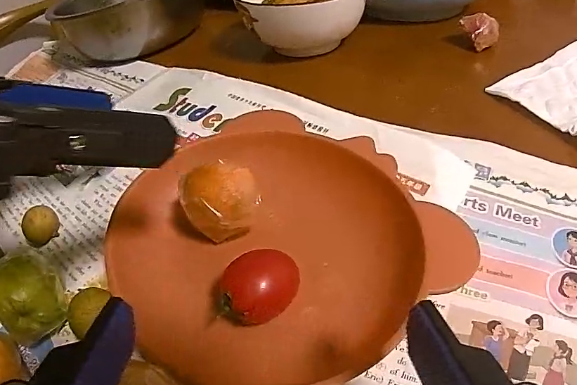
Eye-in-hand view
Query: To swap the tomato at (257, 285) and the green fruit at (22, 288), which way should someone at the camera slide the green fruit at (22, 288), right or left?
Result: right
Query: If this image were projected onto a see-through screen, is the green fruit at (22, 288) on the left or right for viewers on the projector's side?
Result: left
